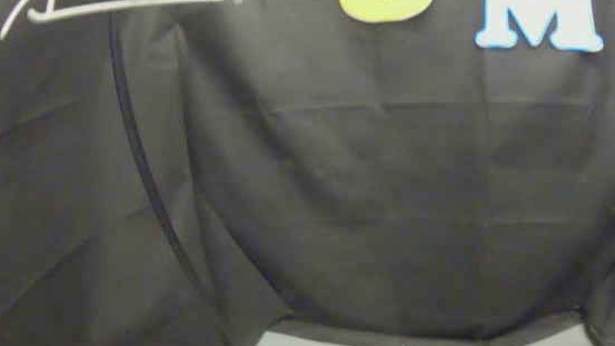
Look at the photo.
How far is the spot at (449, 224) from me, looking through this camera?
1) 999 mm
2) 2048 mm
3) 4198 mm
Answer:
1
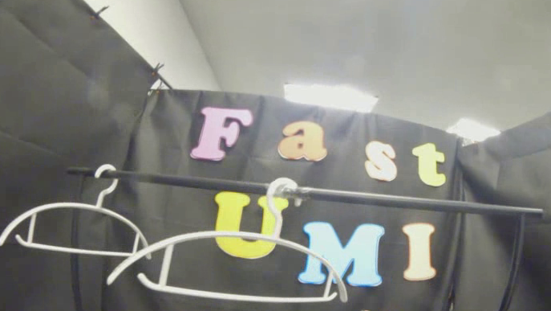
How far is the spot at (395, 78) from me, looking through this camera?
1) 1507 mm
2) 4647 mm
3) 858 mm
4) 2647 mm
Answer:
4
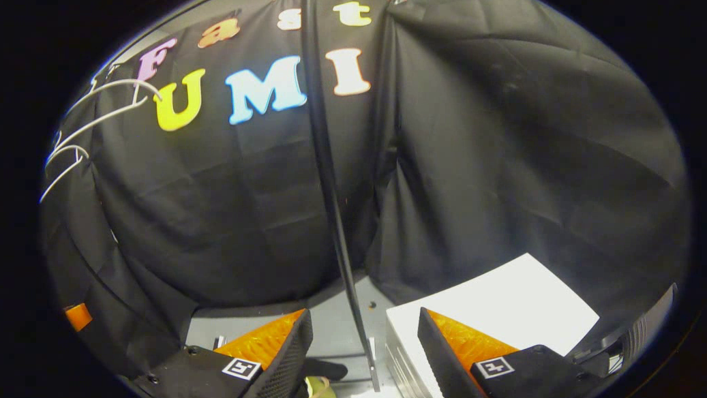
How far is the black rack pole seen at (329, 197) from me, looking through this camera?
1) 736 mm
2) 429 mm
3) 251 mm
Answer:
3
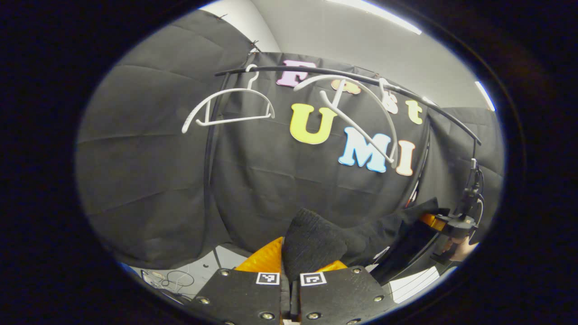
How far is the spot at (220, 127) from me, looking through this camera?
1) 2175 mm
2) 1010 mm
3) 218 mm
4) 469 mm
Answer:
2
